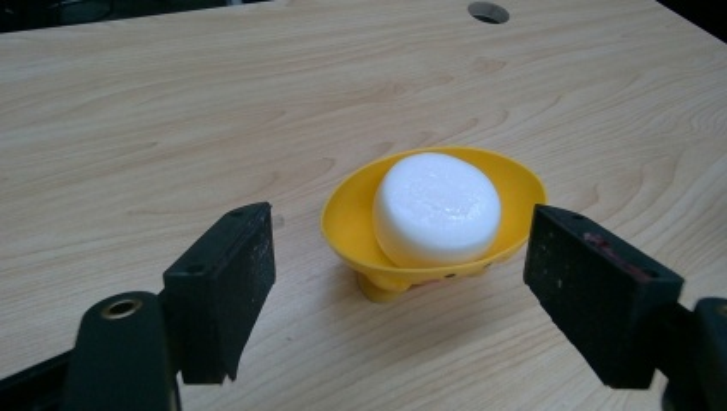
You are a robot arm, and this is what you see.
Question: Is the round white soap narrow enough to go between the gripper's fingers at their full opening of 8 cm?
Answer: Yep.

Question: To reach the round white soap, which vertical direction in the picture must the yellow bowl located at (386, 279) travel?
Answer: up

